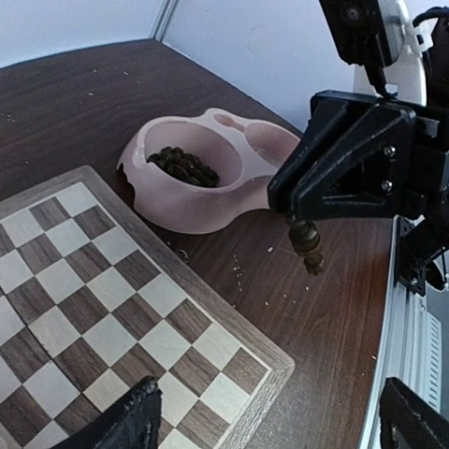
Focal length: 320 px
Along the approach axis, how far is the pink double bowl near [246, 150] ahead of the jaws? 13.5 in
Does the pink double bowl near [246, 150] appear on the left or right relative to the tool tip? left
